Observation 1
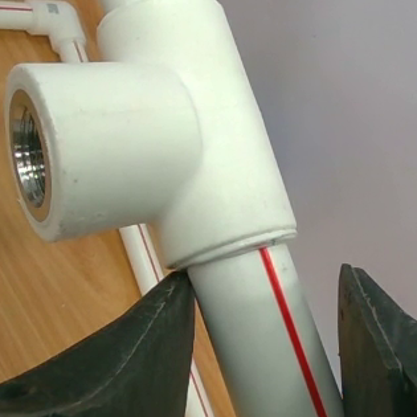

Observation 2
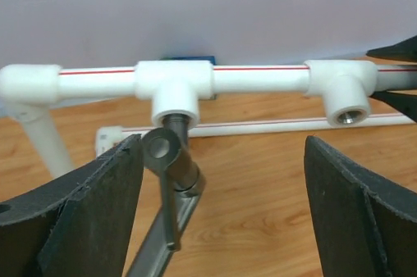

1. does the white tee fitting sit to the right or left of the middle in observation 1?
Left
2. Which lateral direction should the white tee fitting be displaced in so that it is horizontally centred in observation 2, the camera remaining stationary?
Left
